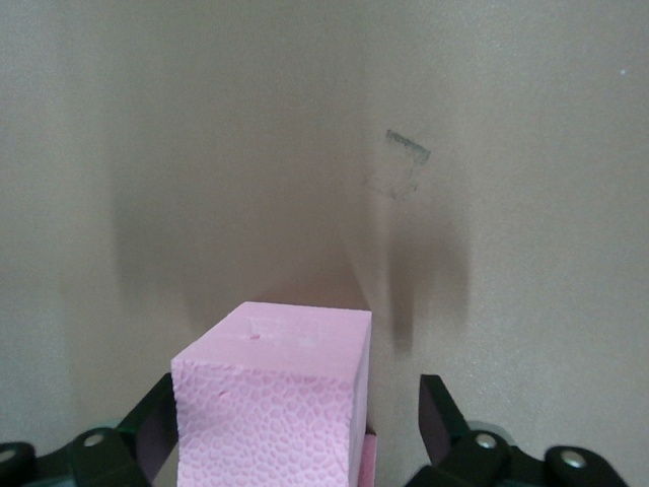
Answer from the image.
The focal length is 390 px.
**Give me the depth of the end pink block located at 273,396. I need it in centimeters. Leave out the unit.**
11.9

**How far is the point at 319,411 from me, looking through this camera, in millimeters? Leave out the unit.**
118

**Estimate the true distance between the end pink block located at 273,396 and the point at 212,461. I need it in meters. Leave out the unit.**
0.032

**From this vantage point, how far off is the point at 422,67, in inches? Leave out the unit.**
6.1

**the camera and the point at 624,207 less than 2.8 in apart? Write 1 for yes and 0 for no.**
0

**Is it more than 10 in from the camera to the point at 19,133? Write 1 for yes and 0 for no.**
0

